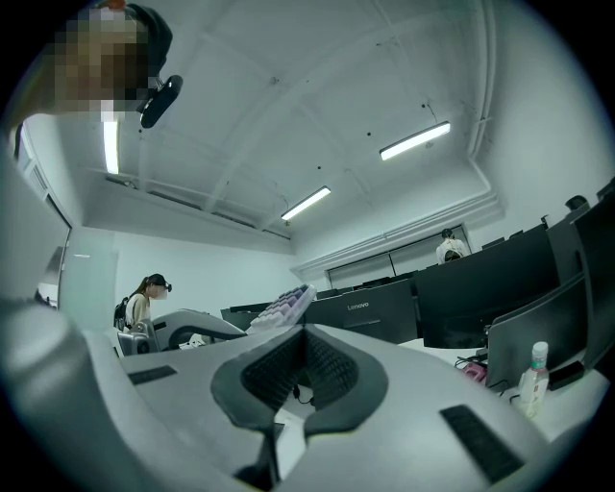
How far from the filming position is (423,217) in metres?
2.357

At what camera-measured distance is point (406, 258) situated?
3074mm

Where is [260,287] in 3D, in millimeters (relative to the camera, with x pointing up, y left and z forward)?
(-911, 1069, 3297)

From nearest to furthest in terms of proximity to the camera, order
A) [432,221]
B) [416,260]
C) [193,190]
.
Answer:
[193,190], [432,221], [416,260]

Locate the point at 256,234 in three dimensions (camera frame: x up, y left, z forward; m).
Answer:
(0.397, 1.373, 3.858)

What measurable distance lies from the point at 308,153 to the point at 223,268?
9.285 feet

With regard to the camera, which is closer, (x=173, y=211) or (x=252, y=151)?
(x=252, y=151)

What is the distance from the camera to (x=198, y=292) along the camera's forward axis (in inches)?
88.77

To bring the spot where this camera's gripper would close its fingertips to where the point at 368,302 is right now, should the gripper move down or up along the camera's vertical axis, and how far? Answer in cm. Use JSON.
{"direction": "down", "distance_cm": 20.1}

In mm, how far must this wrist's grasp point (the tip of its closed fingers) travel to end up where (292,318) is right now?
93

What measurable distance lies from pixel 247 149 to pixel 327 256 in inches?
113.77

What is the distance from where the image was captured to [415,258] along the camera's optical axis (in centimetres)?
293.6

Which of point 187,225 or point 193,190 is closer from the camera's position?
point 193,190

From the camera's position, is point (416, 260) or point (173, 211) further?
point (416, 260)

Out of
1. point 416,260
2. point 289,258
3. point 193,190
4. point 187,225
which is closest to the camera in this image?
point 193,190

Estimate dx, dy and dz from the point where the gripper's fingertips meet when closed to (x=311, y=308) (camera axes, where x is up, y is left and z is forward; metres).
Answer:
(-0.251, -0.036, 0.603)

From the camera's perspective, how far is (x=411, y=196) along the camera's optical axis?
2597 millimetres

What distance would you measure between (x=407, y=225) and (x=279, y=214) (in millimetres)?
2945

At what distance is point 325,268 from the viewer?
4.090 meters

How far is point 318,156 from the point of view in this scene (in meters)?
2.400

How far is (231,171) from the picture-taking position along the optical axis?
221.9 centimetres

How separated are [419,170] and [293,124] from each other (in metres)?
2.751

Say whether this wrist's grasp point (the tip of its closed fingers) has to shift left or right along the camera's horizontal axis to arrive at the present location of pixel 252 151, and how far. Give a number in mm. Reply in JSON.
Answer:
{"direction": "left", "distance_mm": 910}

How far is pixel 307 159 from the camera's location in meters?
2.441

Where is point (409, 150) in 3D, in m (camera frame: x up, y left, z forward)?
(1.988, -2.079, 2.209)

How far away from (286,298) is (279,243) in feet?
13.847

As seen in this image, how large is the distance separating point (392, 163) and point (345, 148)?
3.764 feet
